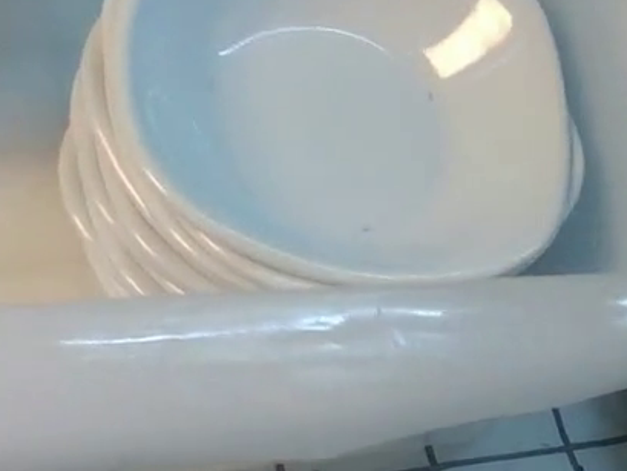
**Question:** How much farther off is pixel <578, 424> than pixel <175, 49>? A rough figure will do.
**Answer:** 8 centimeters

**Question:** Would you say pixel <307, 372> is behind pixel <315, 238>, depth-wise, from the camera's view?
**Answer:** no

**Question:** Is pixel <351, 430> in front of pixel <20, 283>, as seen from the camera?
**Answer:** yes

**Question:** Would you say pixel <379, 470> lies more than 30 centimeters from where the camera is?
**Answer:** yes

